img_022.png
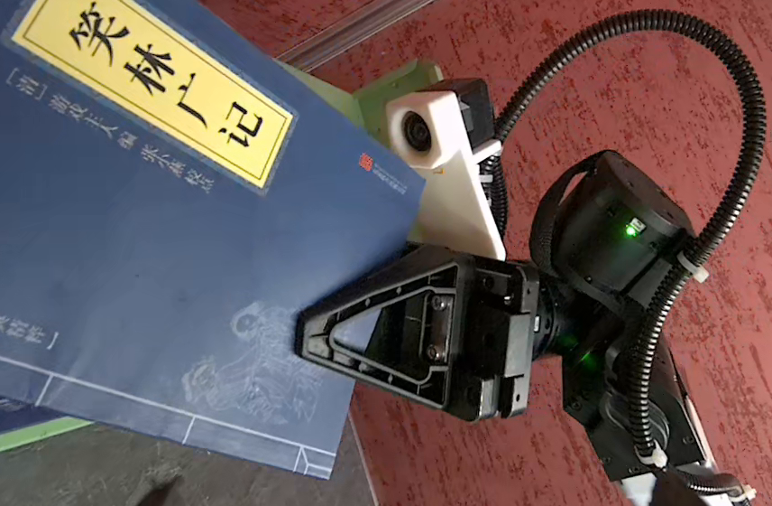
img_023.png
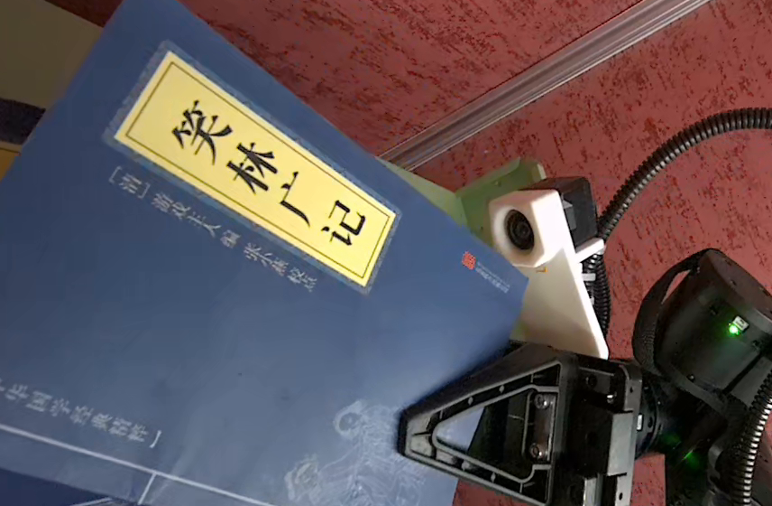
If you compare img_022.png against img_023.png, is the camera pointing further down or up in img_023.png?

up

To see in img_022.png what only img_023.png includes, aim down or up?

up

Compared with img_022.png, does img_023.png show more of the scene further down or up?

up

